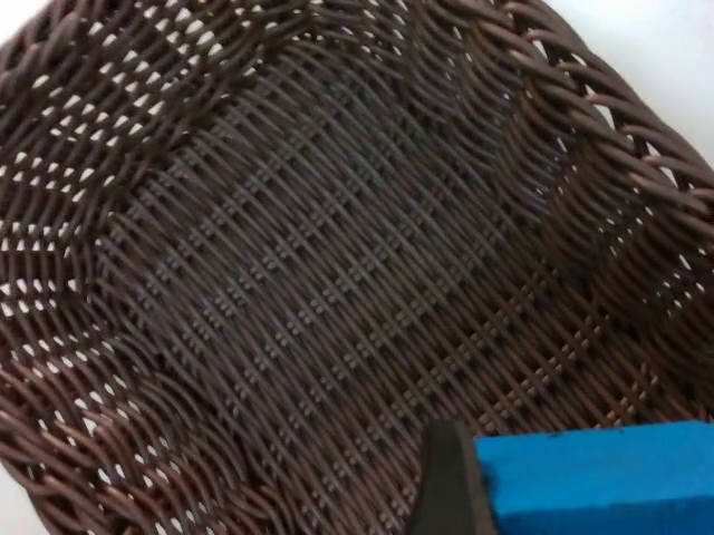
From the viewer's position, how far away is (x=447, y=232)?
0.744 ft

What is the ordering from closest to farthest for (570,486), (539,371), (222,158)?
(570,486)
(539,371)
(222,158)

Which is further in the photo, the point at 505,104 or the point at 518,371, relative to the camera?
the point at 518,371

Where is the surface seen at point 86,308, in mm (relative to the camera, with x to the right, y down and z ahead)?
(-94, 8, 240)

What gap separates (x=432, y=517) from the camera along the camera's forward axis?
0.081 metres

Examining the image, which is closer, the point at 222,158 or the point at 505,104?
the point at 505,104

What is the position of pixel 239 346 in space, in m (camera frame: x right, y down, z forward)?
(-0.040, 0.020, 0.233)

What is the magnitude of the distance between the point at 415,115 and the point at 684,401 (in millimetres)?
125

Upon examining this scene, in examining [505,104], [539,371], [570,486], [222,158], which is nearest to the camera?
[570,486]

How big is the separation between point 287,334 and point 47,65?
4.35 inches

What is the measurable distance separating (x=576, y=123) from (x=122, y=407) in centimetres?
15.9

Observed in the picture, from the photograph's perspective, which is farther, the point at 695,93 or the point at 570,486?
the point at 695,93

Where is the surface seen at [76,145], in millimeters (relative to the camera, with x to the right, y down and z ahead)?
(-92, -47, 227)

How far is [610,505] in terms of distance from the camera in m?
0.098

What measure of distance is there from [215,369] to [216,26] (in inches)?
4.57

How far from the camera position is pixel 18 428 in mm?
188

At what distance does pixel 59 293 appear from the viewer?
23.6 centimetres

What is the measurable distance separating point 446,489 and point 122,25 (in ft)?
0.595

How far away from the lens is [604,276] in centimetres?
20.6

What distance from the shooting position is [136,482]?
0.200 metres

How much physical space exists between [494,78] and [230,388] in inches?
5.14

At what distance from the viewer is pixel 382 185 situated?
0.761 feet

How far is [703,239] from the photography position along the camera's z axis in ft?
0.546
